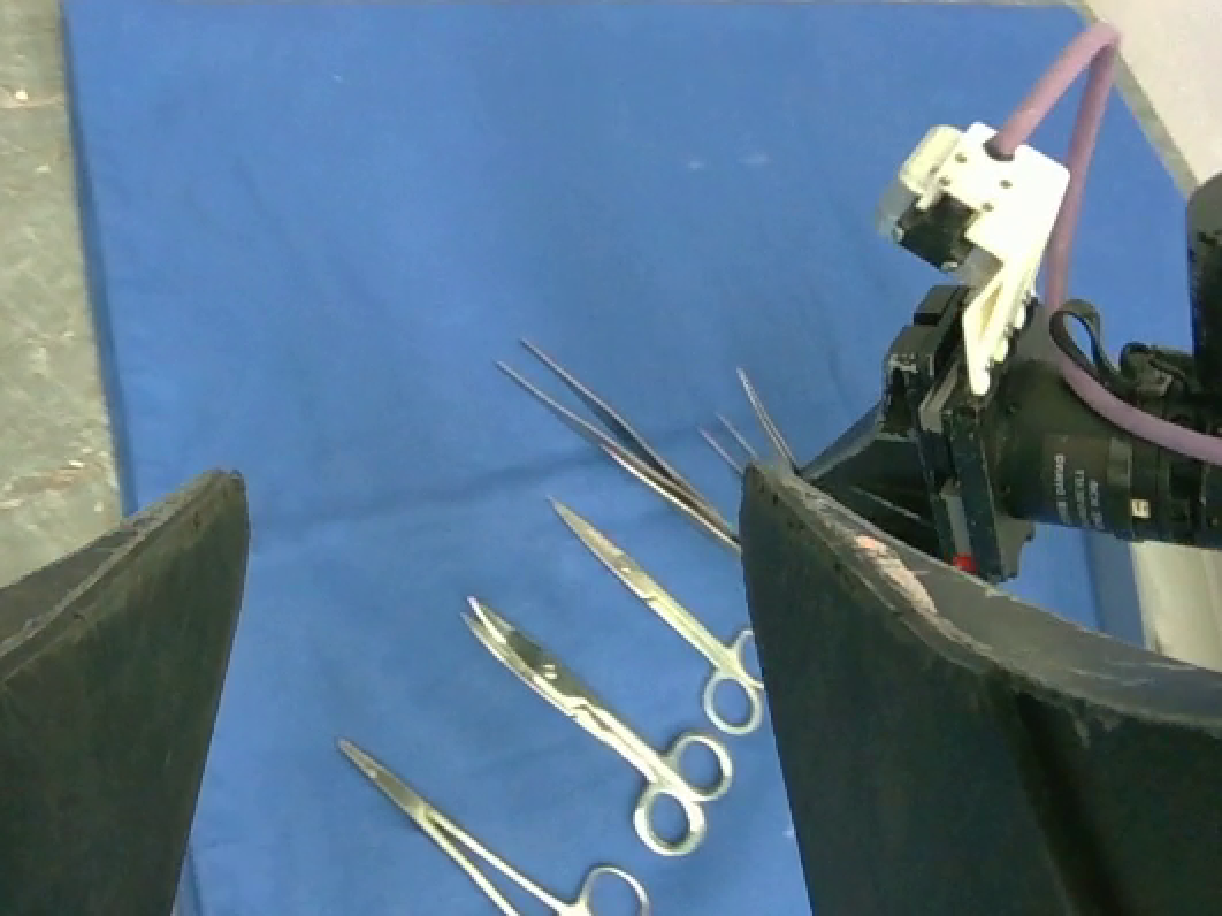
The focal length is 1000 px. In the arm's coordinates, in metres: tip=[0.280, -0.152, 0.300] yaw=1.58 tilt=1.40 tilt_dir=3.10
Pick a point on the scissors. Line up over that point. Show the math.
Scissors: at (585, 705)
Spot straight below the gripper: (301, 752)
Offset right in the picture ≈ 0.119 m
Offset up in the picture ≈ 0.022 m
Picture right, in the arm's axes = (cos(yaw), sin(yaw)) = (cos(1.58), sin(1.58)) = (-0.009, 1.000)
Picture up, in the arm's axes = (-sin(yaw), cos(yaw)) = (-1.000, -0.009)
Move = offset right × picture right + offset up × picture up = 0.119 × (-0.009, 1.000) + 0.022 × (-1.000, -0.009) = (-0.023, 0.119) m
Target = tip + move = (0.280, -0.152) + (-0.023, 0.119) = (0.257, -0.033) m
Length of the move = √((-0.023)² + 0.119²) = 0.121 m
Lined up to begin with (within 0.02 m)? 0.121 ≥ 0.02, so no
